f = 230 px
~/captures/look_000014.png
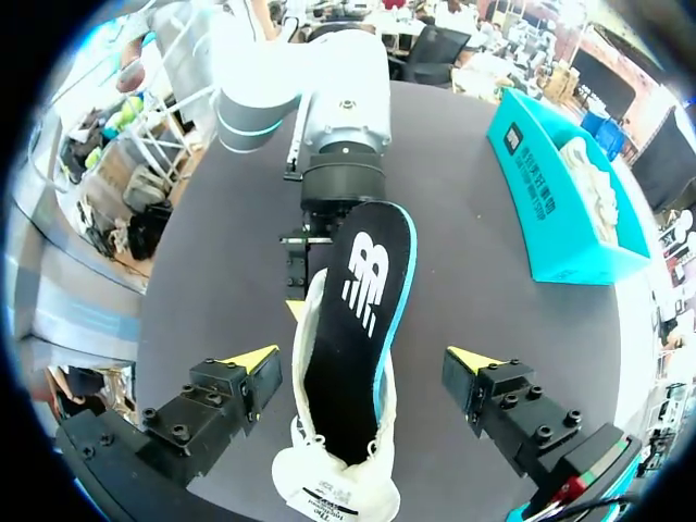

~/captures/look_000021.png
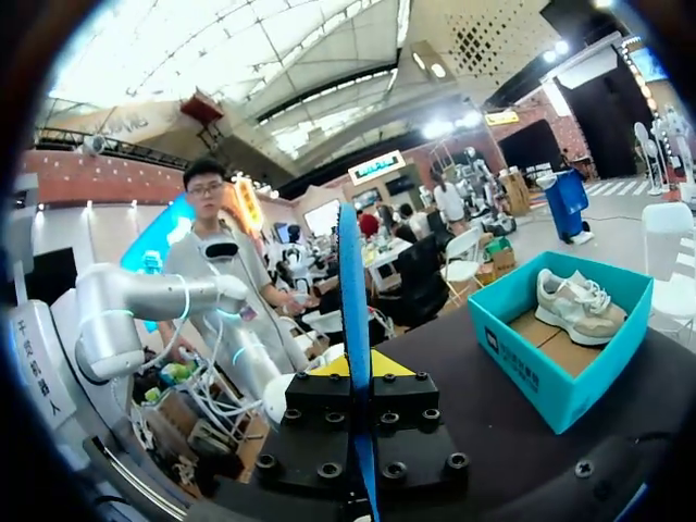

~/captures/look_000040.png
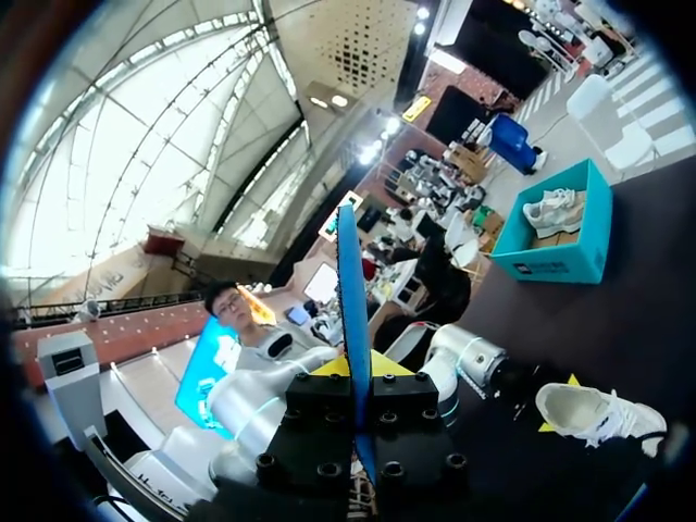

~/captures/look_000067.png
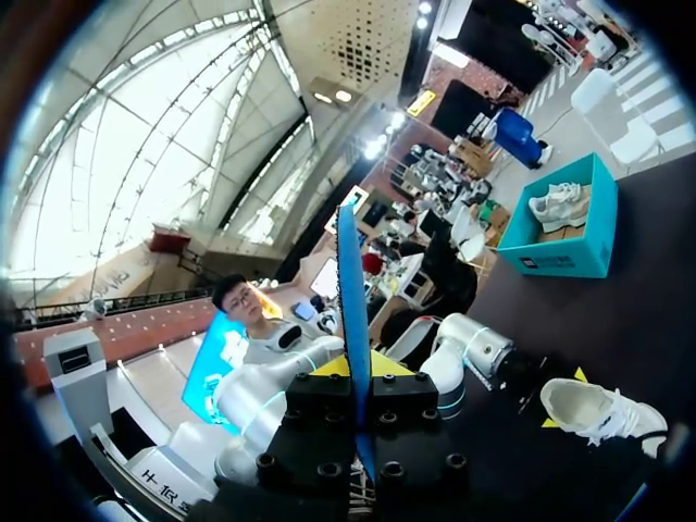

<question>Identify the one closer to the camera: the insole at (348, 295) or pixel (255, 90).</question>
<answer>The insole at (348, 295)</answer>
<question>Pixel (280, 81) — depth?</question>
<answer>~152.2 inches</answer>
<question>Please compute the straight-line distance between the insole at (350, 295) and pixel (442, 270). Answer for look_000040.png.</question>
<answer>~72.8 inches</answer>
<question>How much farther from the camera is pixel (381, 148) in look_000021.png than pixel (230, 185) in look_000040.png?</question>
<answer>59.4 inches</answer>
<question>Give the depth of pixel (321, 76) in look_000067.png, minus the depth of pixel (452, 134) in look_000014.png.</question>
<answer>175.0 inches</answer>
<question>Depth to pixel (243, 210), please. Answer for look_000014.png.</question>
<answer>~12.7 inches</answer>
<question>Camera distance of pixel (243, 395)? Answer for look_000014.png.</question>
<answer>~2.8 inches</answer>
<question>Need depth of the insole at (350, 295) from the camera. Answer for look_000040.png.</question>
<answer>~3.5 inches</answer>
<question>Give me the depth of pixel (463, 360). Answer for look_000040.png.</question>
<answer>~16.9 inches</answer>
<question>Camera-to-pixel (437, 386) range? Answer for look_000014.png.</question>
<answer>~9.3 inches</answer>
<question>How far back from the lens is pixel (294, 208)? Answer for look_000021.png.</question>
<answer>~288.3 inches</answer>
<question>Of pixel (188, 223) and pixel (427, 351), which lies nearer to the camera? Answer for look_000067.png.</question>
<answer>Pixel (427, 351)</answer>
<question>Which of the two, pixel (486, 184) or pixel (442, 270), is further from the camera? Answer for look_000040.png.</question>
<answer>Pixel (486, 184)</answer>
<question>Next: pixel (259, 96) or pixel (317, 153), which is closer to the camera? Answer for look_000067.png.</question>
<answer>Pixel (259, 96)</answer>
